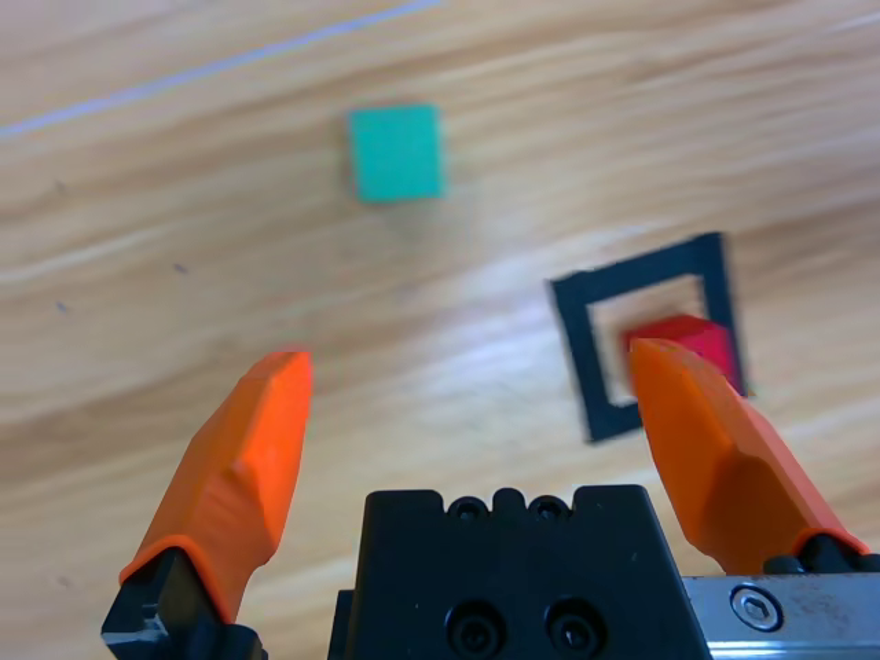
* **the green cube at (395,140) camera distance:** 24.4 centimeters
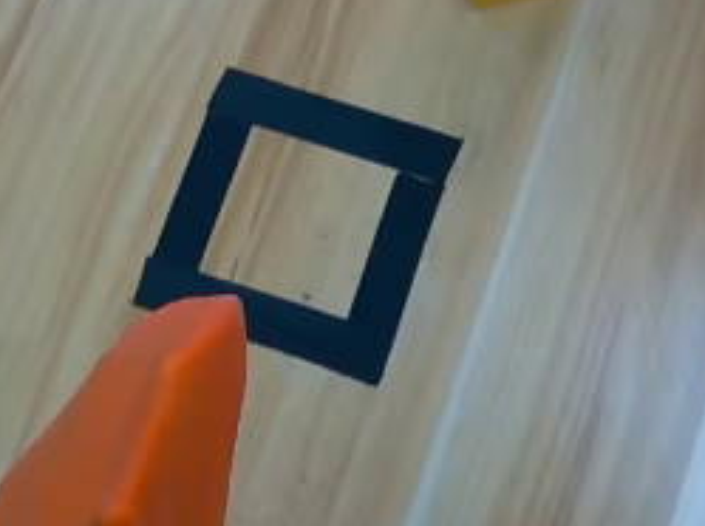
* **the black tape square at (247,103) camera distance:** 44.8 centimeters
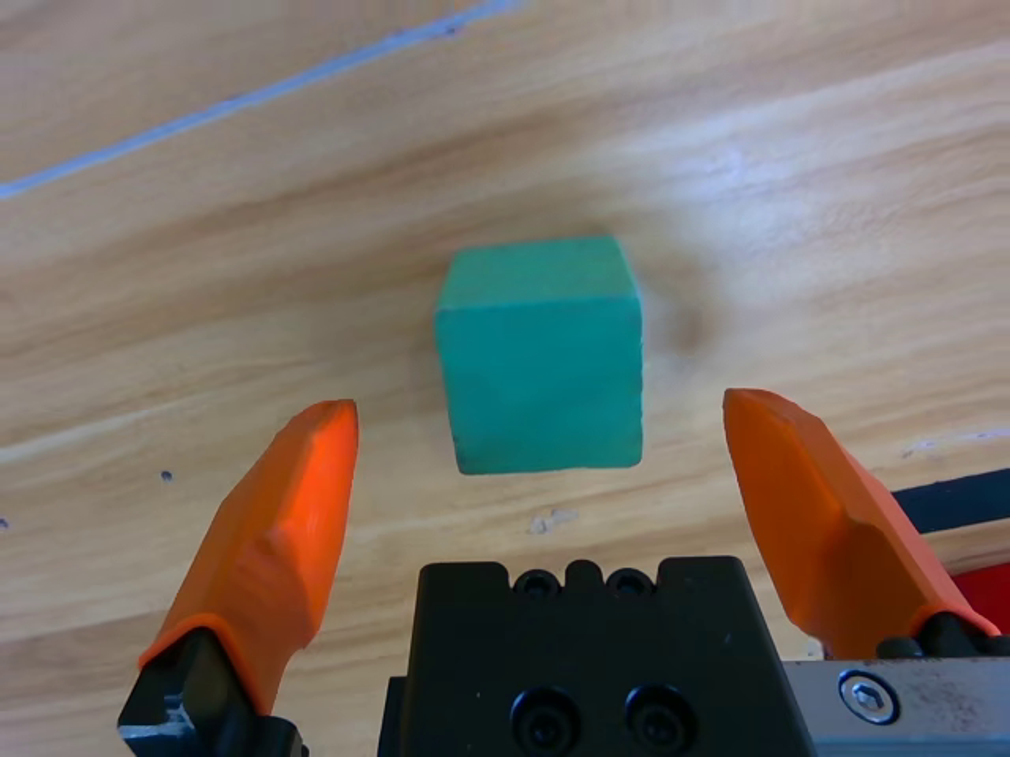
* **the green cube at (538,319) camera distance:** 12.0 centimeters
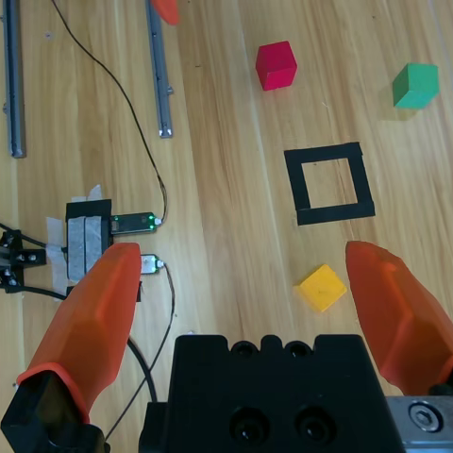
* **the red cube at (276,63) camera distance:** 46.3 centimeters
